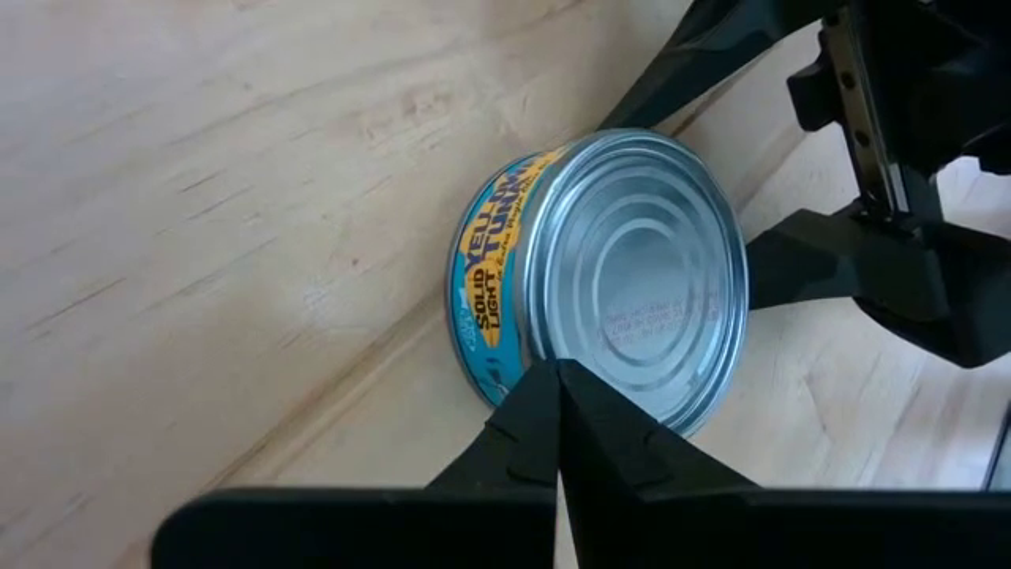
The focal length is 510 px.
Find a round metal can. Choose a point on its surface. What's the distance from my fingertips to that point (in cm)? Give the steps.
Where the fingertips would meet: pixel (557, 379), depth: about 11.0 cm
Round metal can: pixel (597, 278), depth: about 11.8 cm
Forward = object depth - fingertip depth = 11.8 - 11.0 = 0.8 cm
Right of the fingertips: about 1.0 cm
Down from the fingertips: about -2.2 cm
Distance = sqrt(forward^2 + right^2 + down^2) = sqrt(0.8^2 + 1.0^2 + (-2.2)^2) = 2.5 cm
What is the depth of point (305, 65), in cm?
11.2
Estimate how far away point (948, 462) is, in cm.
32.6
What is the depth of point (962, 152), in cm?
14.5
